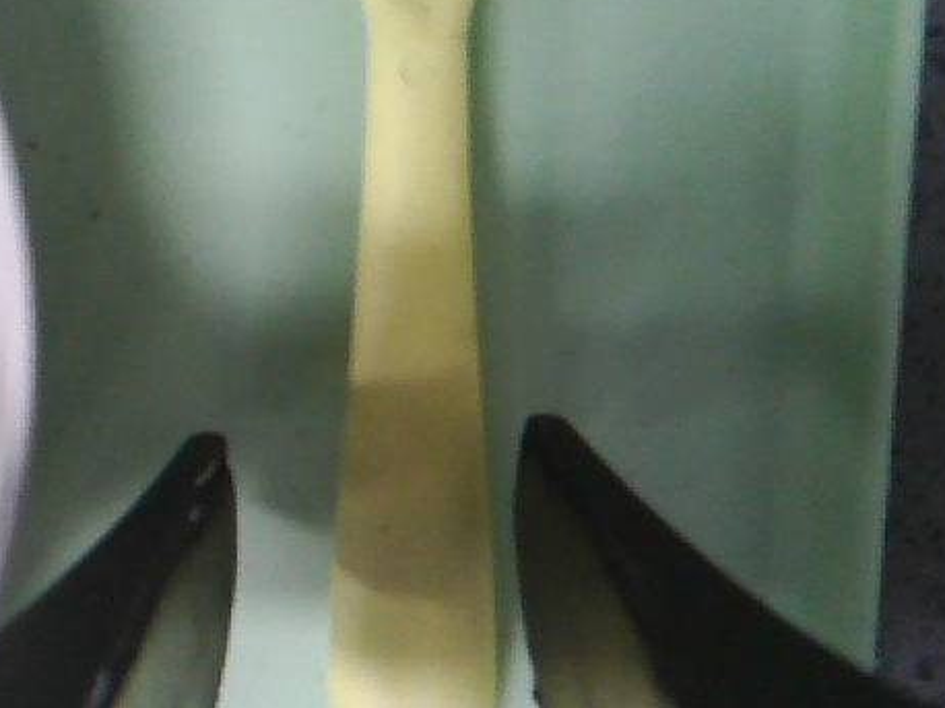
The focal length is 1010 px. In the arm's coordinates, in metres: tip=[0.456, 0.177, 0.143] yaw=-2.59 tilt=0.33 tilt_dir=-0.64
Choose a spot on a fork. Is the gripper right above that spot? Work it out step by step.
Fork: at (415, 271)
Going straight down, the gripper lands at: (407, 475)
Gap right in the image: about 0.002 m
Gap up in the image: about 0.026 m
Image right, in the arm's axes = (cos(yaw), sin(yaw)) = (cos(-2.59), sin(-2.59)) = (-0.852, -0.524)
Image up, in the arm's axes = (-sin(yaw), cos(yaw)) = (0.524, -0.852)
Move = gap right * image right + gap up * image up = 0.002 * (-0.852, -0.524) + 0.026 * (0.524, -0.852) = (0.012, -0.023) m
New position = tip + move = (0.456, 0.177) + (0.012, -0.023) = (0.468, 0.154) m
Length of the move = sqrt(0.012^2 + (-0.023)^2) = 0.026 m
Lined up (within 0.02 m)? 0.026 >= 0.02, so no
